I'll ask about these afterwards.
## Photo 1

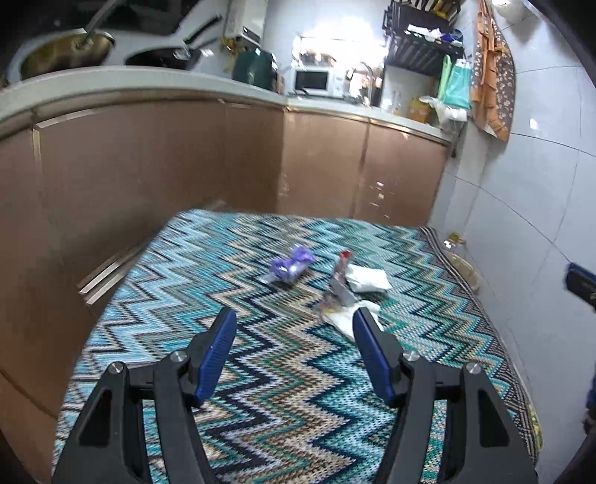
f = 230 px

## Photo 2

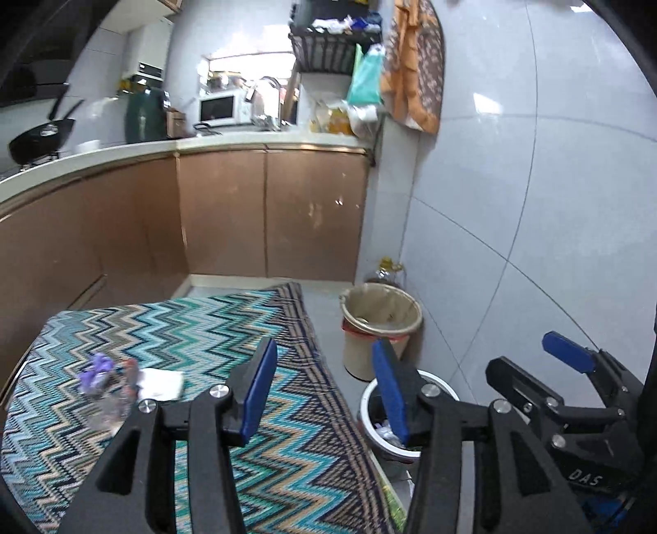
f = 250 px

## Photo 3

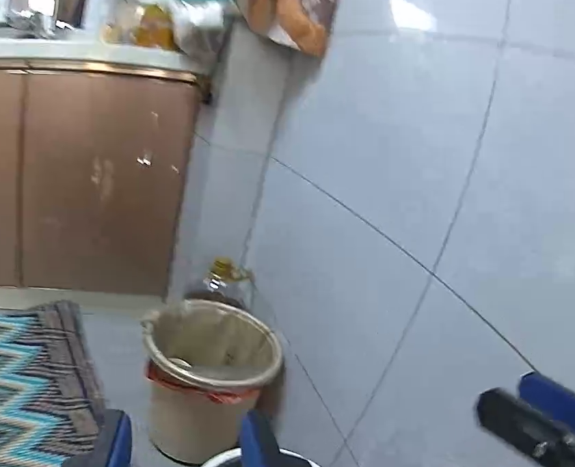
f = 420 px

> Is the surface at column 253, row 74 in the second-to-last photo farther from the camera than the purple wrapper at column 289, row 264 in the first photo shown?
Yes
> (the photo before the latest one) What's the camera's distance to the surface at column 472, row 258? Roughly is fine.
530 mm
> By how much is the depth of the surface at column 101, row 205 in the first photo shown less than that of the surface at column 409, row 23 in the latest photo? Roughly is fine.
257 mm
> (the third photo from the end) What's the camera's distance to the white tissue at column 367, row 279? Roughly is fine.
314 mm
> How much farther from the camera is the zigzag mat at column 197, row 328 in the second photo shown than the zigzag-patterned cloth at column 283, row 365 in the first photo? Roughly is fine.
163 mm
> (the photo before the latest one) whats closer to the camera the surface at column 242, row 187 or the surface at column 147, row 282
The surface at column 147, row 282
